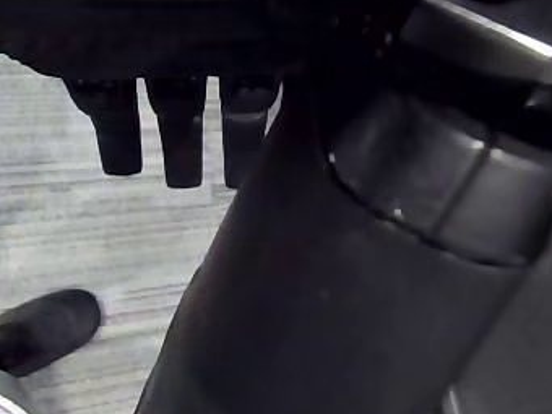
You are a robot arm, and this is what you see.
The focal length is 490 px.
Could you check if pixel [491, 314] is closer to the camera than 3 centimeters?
No.
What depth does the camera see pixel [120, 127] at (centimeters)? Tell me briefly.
Somewhere near 18.5 centimeters.
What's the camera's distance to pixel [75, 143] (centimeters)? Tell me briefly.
Roughly 55.9 centimeters from the viewpoint.
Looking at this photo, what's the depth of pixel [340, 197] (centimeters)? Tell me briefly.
Estimated at 6.2 centimeters.
